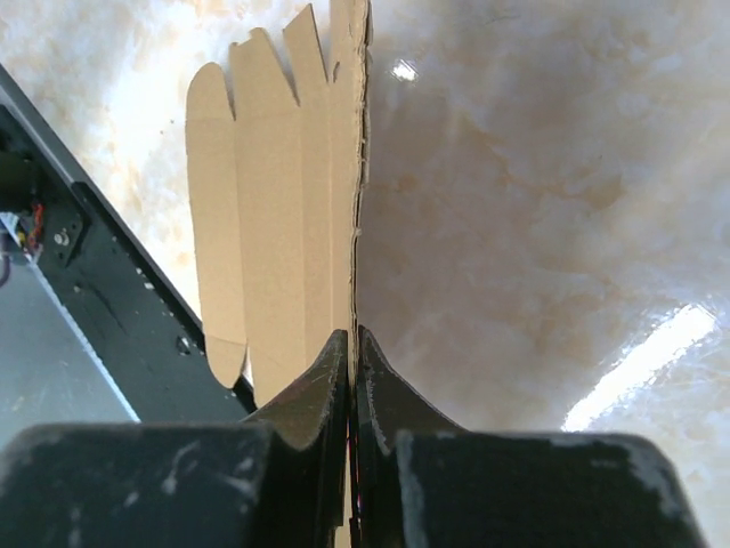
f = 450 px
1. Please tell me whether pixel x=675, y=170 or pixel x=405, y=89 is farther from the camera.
pixel x=405, y=89
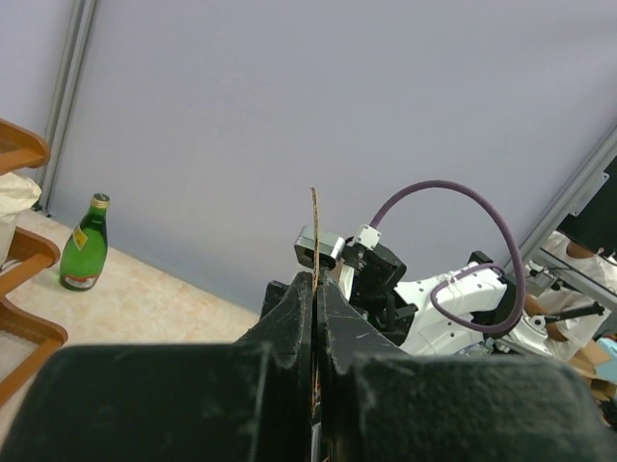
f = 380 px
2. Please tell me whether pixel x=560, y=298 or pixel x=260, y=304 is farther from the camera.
pixel x=560, y=298
